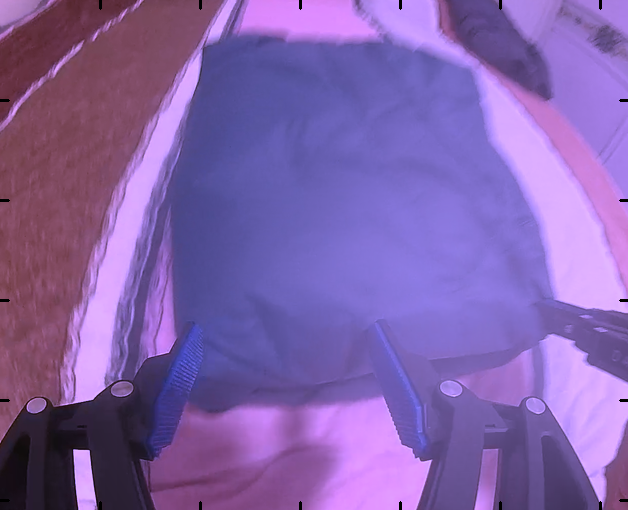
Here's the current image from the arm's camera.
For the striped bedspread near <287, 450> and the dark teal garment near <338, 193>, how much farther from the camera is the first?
approx. 2.5 cm

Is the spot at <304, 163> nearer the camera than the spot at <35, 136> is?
yes

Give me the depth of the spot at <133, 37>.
approx. 44.1 cm

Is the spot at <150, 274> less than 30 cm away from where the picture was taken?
yes

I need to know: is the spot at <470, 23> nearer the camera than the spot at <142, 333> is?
no

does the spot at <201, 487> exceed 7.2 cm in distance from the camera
yes

